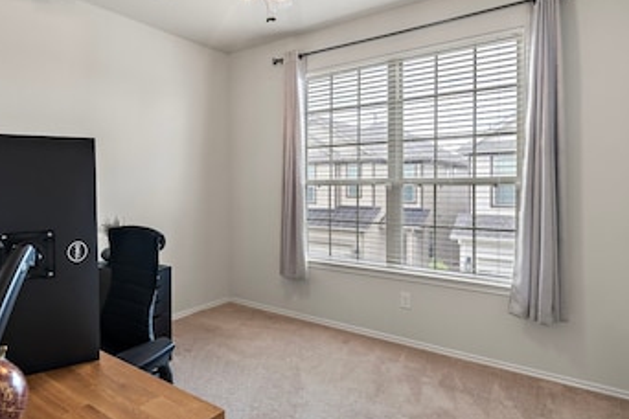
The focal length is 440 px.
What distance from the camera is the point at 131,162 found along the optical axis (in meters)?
3.63

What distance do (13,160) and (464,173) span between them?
3207mm

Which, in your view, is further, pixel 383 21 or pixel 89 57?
pixel 383 21

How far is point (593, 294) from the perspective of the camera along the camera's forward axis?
10.5 ft

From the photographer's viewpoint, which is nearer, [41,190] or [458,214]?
[41,190]

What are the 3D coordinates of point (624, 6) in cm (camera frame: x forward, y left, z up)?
(299, -185, 128)

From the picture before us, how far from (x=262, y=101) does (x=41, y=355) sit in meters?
3.70

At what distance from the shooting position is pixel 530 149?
10.5ft

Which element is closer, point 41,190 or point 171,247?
point 41,190

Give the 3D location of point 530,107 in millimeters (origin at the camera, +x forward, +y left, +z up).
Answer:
(3173, -1379, 703)

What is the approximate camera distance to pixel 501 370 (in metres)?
3.45

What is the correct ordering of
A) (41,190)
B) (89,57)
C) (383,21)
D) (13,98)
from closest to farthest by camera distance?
(41,190) < (13,98) < (89,57) < (383,21)

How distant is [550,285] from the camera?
10.4ft

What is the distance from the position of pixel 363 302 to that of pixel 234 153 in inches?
80.2

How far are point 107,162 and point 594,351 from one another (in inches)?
146

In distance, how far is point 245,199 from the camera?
15.2ft

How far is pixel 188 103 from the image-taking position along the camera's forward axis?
13.7 feet

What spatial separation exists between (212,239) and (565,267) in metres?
3.00

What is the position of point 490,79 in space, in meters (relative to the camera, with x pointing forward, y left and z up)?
(3.43, -1.23, 0.98)

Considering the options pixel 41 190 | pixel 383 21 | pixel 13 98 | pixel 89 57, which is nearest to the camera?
pixel 41 190

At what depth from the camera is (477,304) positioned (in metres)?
3.55

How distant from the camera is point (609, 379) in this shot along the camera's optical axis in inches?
125

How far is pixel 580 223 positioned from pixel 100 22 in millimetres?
3808
